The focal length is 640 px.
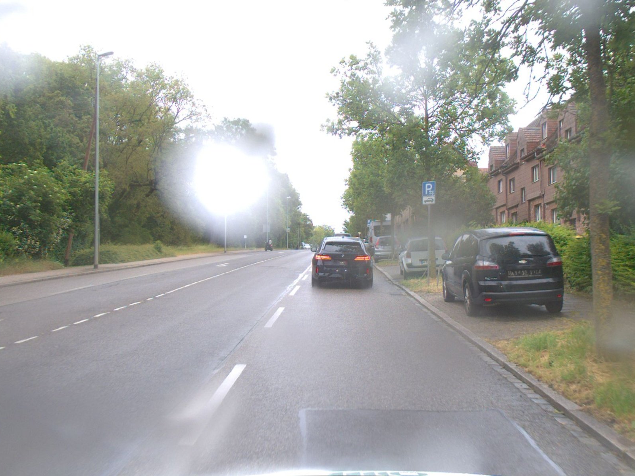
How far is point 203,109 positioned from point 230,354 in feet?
207

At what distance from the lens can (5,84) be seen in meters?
19.6

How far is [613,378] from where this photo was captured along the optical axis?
6.01 metres

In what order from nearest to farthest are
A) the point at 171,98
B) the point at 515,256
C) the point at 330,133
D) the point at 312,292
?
the point at 515,256 → the point at 312,292 → the point at 330,133 → the point at 171,98

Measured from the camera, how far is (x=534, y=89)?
8.40m

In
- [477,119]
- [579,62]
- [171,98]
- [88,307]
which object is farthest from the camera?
[171,98]

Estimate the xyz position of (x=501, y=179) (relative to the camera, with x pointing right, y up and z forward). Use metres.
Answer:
(15.83, 4.79, 54.45)

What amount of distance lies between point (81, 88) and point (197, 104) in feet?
64.6

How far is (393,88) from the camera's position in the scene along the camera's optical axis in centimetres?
1903

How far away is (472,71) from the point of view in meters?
9.37

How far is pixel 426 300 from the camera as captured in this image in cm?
1551

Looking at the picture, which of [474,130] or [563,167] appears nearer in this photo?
[563,167]

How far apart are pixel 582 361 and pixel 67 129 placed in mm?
45360

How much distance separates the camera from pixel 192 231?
65.2m

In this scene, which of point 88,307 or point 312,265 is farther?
point 312,265

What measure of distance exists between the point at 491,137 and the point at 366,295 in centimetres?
748

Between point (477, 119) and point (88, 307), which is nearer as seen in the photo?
point (88, 307)

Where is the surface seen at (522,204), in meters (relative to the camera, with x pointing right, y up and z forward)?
(15.36, 2.35, 47.37)

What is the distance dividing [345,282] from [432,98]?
705 centimetres

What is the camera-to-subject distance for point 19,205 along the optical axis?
29104 millimetres

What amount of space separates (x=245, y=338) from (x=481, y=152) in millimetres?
13220

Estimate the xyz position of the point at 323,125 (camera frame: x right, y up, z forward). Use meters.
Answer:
(0.19, 3.56, 21.17)

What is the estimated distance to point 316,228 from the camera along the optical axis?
18.8 meters
